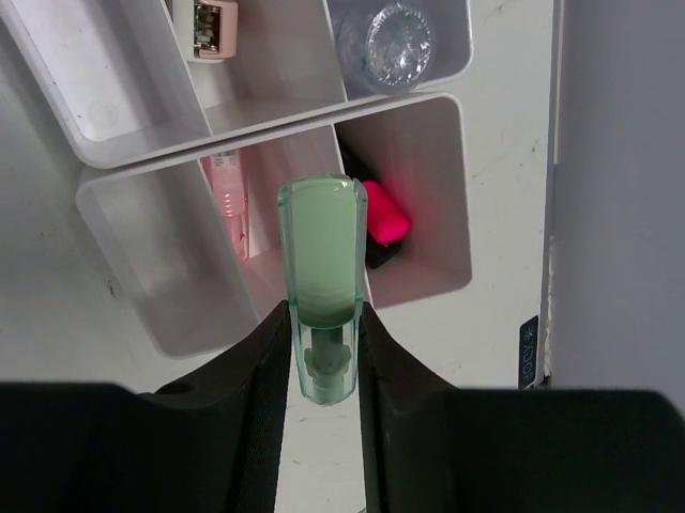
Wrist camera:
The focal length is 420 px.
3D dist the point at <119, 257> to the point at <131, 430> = 0.205 meters
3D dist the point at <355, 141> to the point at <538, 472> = 0.224 meters
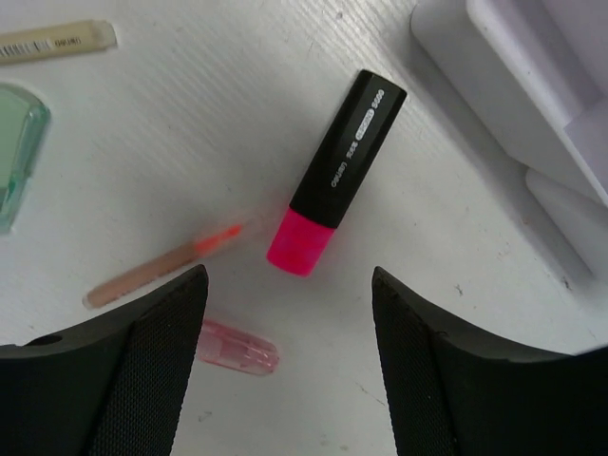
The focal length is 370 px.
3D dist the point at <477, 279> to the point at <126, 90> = 0.212 meters
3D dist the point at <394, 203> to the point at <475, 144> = 0.049 meters
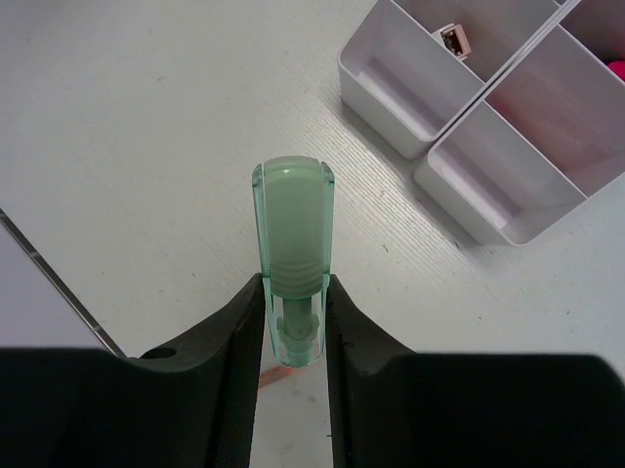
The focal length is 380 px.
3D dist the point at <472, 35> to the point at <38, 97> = 0.401 meters
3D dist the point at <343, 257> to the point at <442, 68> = 0.169 meters
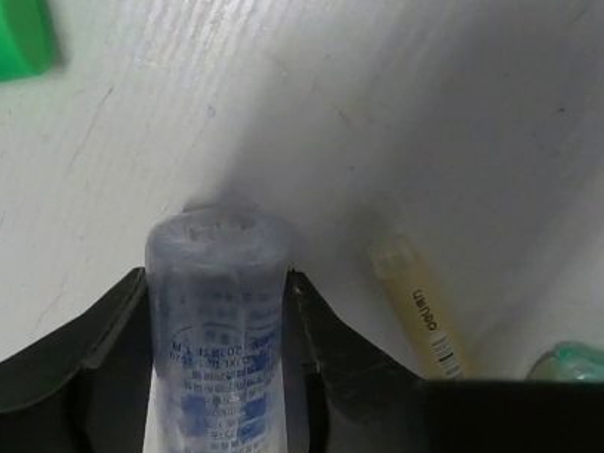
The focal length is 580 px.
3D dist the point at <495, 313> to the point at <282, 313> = 0.053 meters
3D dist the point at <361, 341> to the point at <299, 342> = 0.013 meters
